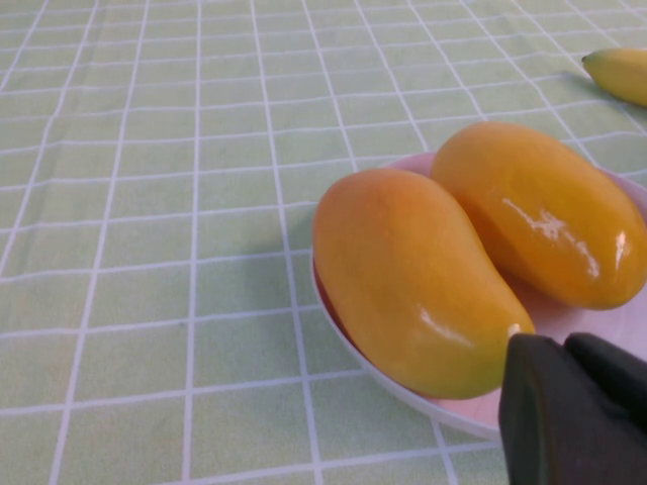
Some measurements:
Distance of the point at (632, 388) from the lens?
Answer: Somewhere near 88 mm.
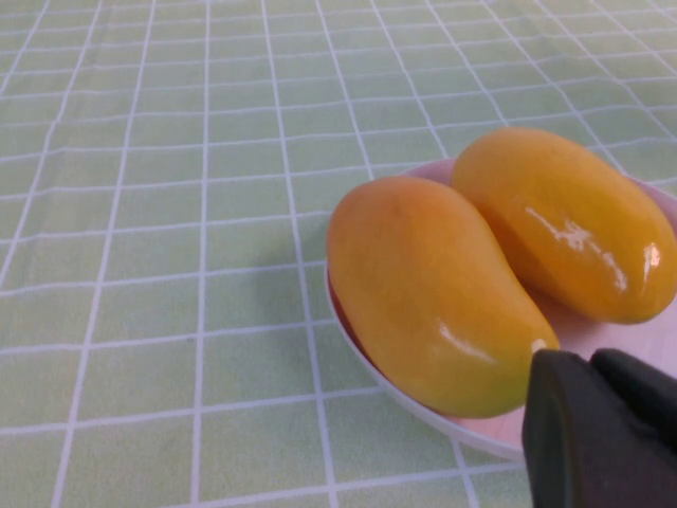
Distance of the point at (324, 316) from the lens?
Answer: Somewhere near 288 mm.
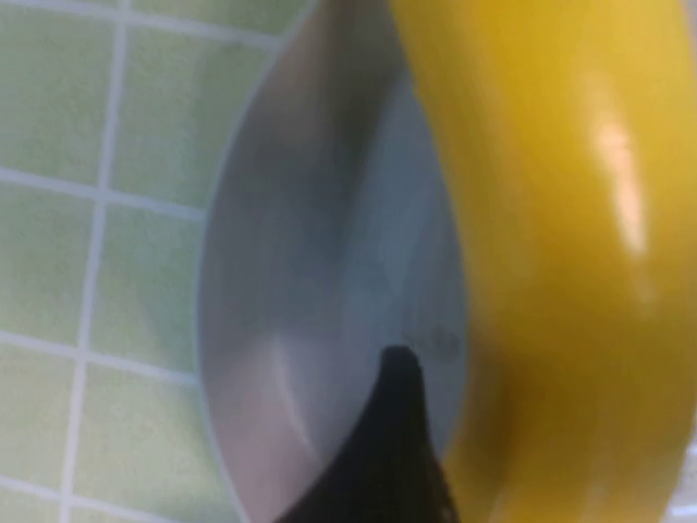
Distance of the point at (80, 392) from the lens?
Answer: Somewhere near 177 mm.
